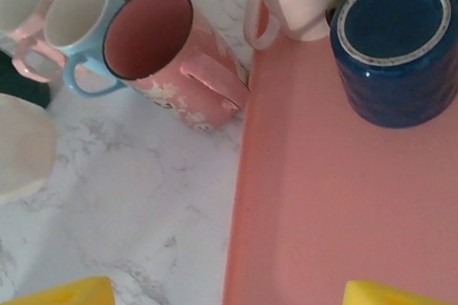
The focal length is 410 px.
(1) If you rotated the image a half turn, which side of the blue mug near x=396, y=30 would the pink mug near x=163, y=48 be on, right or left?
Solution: Right
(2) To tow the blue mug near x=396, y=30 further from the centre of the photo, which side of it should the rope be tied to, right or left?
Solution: Right
